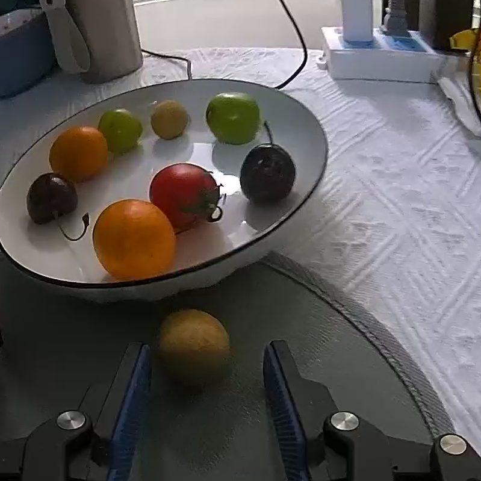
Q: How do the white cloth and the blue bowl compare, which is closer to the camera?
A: The white cloth.
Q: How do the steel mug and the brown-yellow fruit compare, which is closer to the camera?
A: The brown-yellow fruit.
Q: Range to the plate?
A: 18.6 cm.
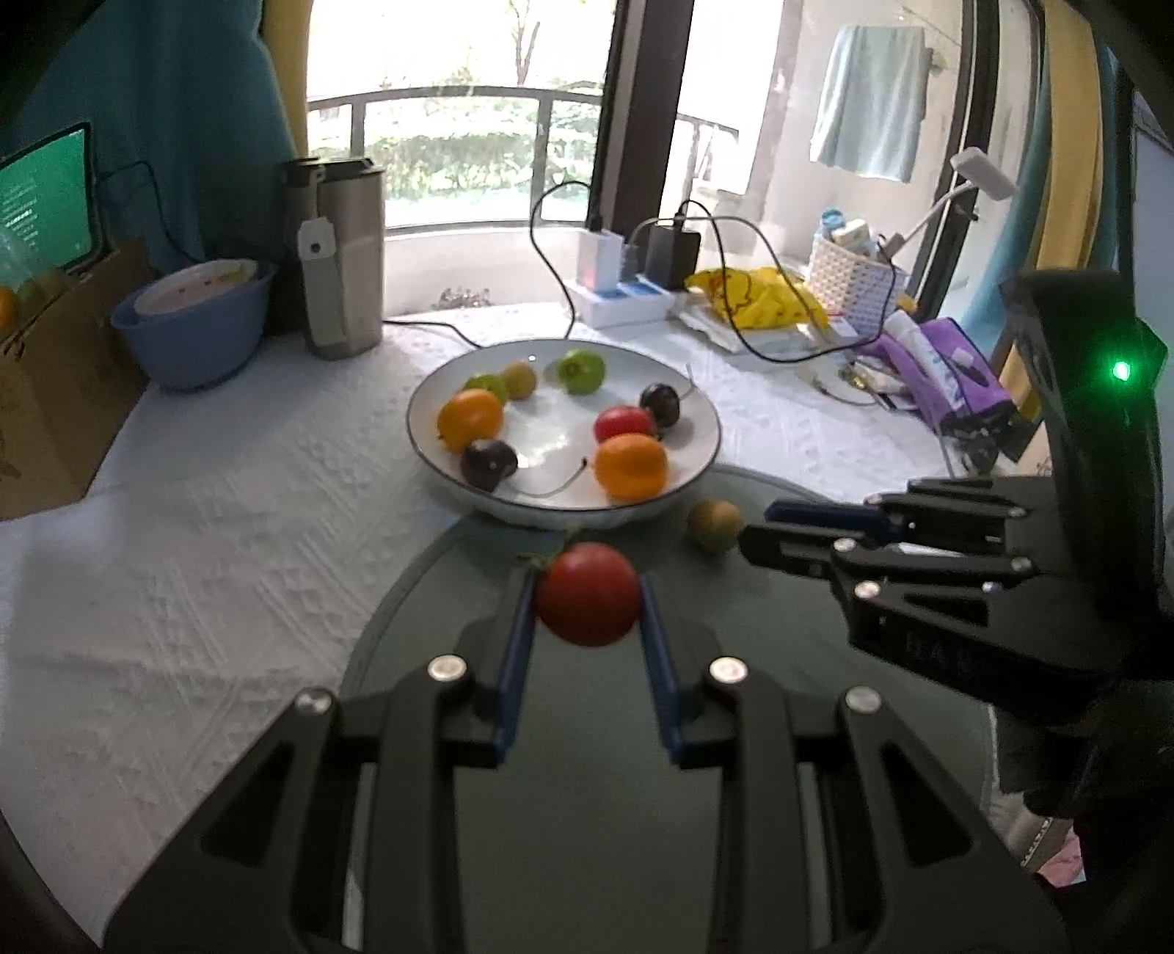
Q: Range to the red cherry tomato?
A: 10.6 cm.
